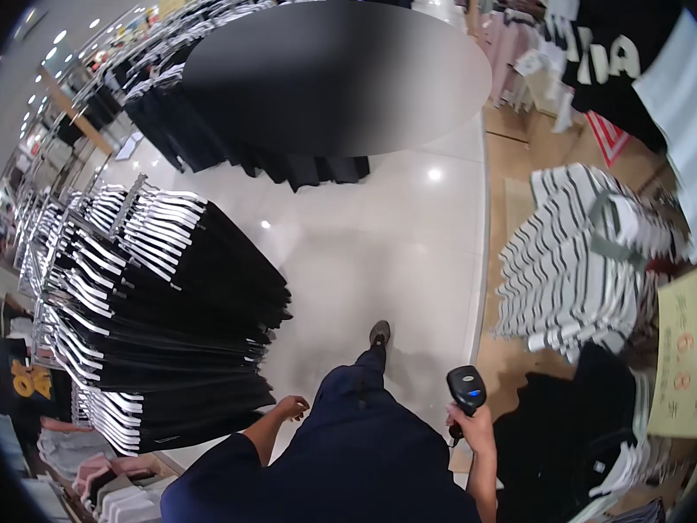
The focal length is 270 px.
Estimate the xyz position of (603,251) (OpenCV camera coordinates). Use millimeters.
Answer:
(589, -18, 402)

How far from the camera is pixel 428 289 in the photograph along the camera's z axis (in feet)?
5.36

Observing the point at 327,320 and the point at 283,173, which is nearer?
the point at 327,320

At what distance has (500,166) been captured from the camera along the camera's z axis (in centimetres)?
162.0

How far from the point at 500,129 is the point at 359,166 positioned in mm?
1266

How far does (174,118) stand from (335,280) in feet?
6.29

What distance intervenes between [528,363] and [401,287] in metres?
0.94

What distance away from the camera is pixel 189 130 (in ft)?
5.88

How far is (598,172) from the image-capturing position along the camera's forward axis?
0.47m

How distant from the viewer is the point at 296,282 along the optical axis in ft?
5.70

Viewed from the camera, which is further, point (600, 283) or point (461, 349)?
point (461, 349)

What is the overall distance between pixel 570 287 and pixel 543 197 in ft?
1.18

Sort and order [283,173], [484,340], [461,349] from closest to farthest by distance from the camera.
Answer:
[484,340] → [461,349] → [283,173]

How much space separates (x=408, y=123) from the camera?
1888 mm

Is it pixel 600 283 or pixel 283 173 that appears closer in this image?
pixel 600 283

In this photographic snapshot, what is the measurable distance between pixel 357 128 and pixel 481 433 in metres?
1.93

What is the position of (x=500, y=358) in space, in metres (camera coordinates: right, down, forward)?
(0.835, 0.546, 1.232)

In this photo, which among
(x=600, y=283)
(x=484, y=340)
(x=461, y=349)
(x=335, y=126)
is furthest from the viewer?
(x=335, y=126)

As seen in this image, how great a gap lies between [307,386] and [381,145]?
5.705ft

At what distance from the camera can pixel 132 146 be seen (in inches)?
128.76

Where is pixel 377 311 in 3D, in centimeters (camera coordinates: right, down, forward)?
(17.4, 30.4, 158.5)

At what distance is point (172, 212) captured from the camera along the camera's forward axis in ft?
2.09

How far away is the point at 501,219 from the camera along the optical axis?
1.47 metres
